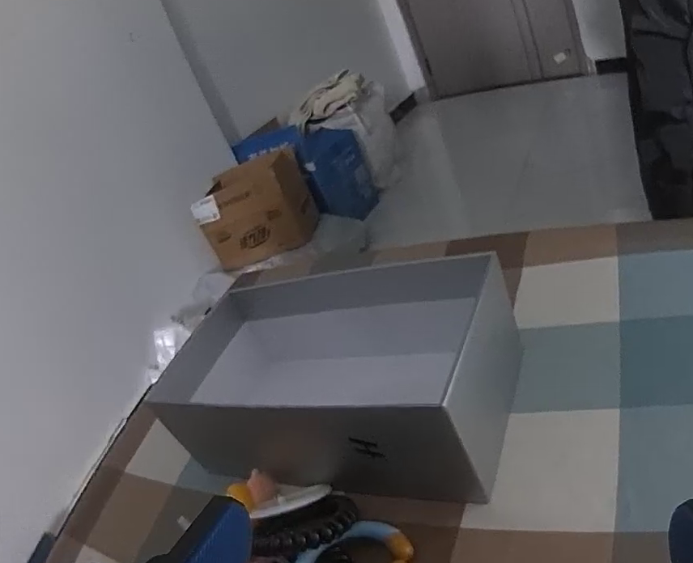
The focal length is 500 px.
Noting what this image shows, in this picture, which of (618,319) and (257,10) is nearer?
(618,319)

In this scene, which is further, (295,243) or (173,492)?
(295,243)

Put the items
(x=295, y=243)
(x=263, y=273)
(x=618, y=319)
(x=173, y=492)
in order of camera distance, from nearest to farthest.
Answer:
(x=618, y=319), (x=173, y=492), (x=263, y=273), (x=295, y=243)

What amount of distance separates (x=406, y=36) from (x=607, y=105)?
116.9 centimetres

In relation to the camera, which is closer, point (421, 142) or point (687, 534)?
point (687, 534)

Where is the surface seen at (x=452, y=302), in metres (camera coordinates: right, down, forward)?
(0.055, 0.010, 0.253)

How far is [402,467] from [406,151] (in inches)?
74.86

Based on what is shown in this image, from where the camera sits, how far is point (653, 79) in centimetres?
37.3

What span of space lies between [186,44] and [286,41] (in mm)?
490

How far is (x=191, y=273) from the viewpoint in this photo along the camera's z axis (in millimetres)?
1321

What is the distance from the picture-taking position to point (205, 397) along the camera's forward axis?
0.29 meters

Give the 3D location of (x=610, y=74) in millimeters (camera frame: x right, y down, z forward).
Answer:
(1188, -1053, 2023)

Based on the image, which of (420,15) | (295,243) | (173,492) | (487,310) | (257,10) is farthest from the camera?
(420,15)

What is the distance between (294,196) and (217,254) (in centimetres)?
26.0

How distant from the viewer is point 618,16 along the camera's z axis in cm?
186.5

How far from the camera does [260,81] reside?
161.8 centimetres

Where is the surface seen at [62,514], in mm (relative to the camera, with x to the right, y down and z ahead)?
(-679, 476, 913)

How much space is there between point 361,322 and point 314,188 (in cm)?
116.1

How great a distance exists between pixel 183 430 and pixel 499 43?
2500 mm

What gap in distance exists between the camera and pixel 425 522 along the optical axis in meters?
0.19

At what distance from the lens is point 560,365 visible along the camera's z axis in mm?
231

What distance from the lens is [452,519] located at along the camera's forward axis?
18.8 centimetres

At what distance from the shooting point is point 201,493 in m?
0.27
